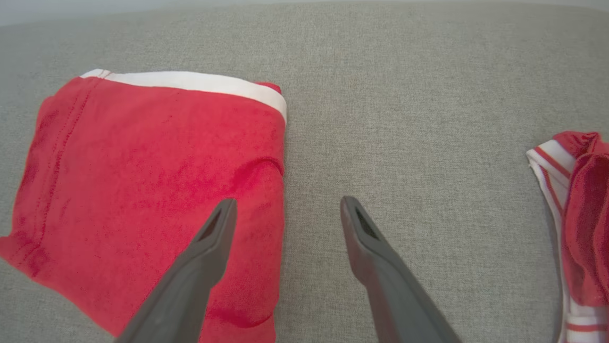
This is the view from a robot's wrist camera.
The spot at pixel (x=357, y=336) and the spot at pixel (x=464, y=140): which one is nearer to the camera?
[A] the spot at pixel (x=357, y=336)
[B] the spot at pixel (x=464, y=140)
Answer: A
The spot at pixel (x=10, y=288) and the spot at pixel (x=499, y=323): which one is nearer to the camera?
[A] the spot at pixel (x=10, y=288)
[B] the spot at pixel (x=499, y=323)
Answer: B
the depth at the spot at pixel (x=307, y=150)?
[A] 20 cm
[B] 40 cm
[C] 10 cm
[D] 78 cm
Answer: A
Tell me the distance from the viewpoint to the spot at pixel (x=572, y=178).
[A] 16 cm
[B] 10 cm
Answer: A
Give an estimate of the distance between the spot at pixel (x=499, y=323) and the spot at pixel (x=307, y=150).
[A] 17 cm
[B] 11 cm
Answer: A
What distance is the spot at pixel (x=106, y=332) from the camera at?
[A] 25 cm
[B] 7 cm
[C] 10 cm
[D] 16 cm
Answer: D
